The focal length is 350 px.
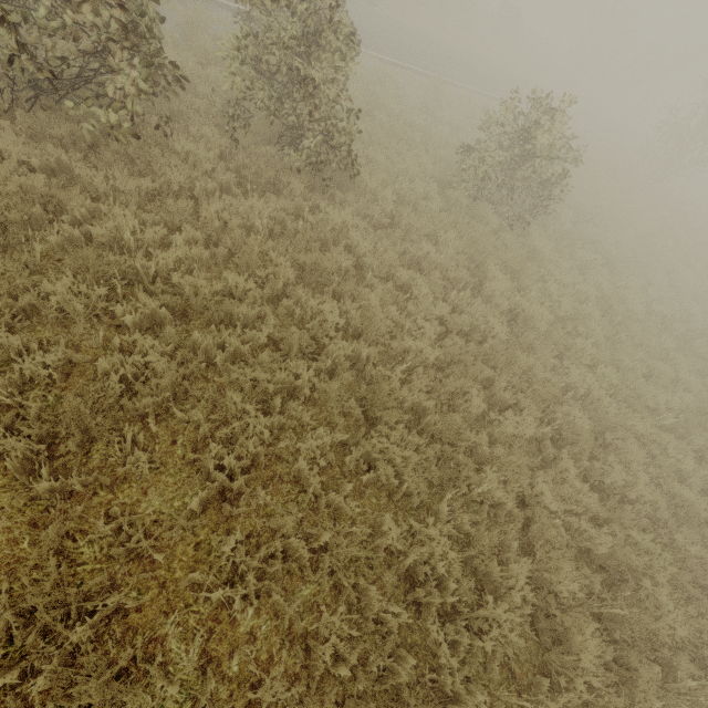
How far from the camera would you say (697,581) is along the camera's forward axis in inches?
210

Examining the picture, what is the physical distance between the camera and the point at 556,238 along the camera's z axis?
33.2 feet

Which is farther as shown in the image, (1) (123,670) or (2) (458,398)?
(2) (458,398)

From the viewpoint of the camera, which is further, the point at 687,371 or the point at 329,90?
the point at 687,371

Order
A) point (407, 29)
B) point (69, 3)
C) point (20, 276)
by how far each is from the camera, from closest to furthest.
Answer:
1. point (20, 276)
2. point (69, 3)
3. point (407, 29)

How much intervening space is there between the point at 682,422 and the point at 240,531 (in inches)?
349

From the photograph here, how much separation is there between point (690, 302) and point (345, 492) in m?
14.9

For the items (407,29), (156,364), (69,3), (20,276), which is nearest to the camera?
(156,364)

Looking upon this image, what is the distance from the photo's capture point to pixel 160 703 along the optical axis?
9.02ft

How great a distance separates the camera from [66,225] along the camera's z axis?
443 cm

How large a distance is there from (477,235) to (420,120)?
19.0ft

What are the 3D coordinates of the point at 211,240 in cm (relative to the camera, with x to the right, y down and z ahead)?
(-226, -180, 562)

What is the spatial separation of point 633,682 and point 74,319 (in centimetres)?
769

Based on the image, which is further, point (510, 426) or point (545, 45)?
point (545, 45)

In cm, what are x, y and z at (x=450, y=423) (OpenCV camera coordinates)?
(133, 95, 486)

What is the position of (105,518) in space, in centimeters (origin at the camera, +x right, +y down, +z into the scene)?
(-227, 150, 324)

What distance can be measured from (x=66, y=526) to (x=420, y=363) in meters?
4.66

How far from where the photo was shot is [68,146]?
5320mm

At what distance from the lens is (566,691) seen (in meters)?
3.78

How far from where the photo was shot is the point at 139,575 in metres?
2.97

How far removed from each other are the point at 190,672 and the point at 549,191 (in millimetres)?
11540

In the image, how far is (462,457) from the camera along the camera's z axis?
445cm

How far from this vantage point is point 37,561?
9.56ft
